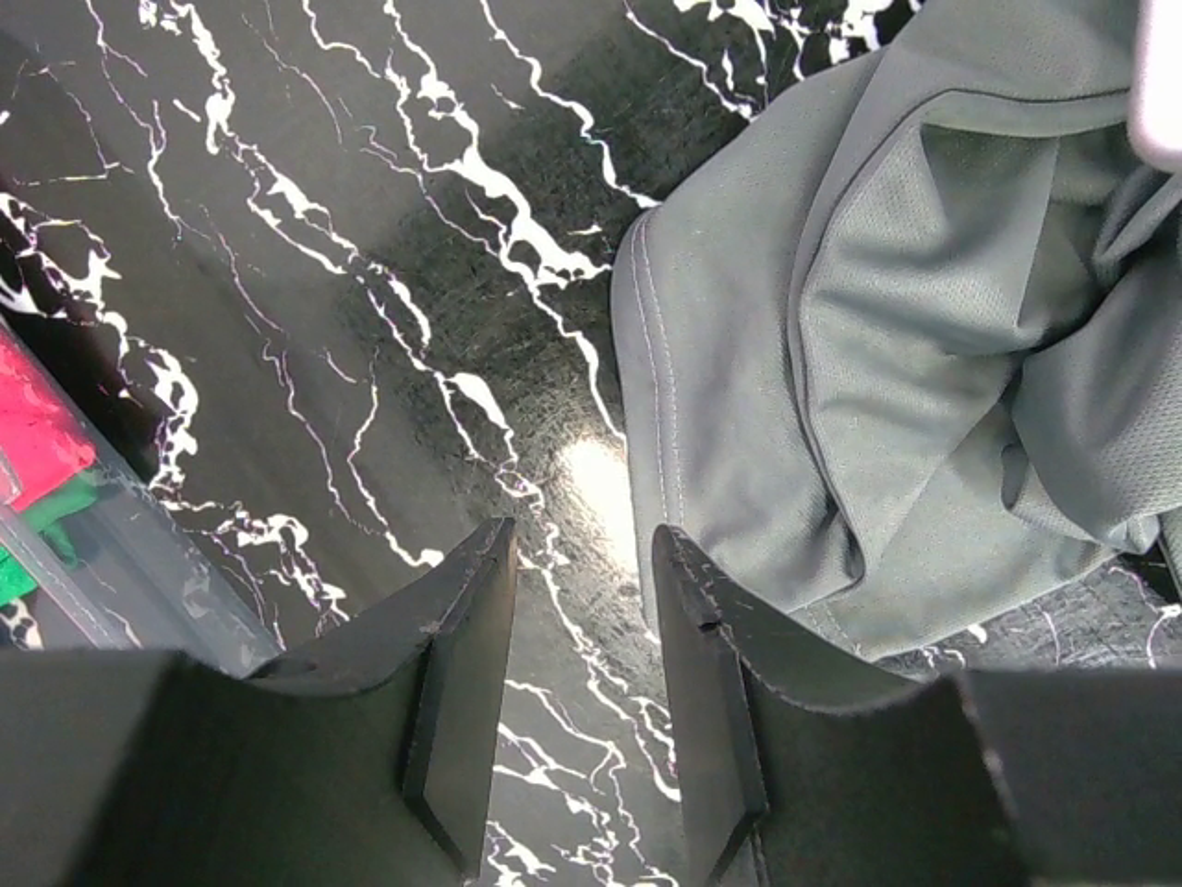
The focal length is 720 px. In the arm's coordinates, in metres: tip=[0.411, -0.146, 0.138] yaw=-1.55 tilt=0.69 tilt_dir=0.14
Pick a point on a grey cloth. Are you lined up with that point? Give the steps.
Grey cloth: pixel (896, 318)
Going straight down, the gripper lands at: (621, 441)
Error right in the picture ≈ 0.084 m
Error up in the picture ≈ 0.047 m
Picture right, in the arm's axes = (cos(yaw), sin(yaw)) = (cos(-1.55), sin(-1.55)) = (0.021, -1.000)
Picture up, in the arm's axes = (-sin(yaw), cos(yaw)) = (1.000, 0.021)
Move = error right × picture right + error up × picture up = 0.084 × (0.021, -1.000) + 0.047 × (1.000, 0.021) = (0.049, -0.083) m
Target = tip + move = (0.411, -0.146) + (0.049, -0.083) = (0.460, -0.229) m
Distance to move = √(0.049² + (-0.083)²) = 0.096 m
Lined up (within 0.02 m)? 0.096 ≥ 0.02, so no
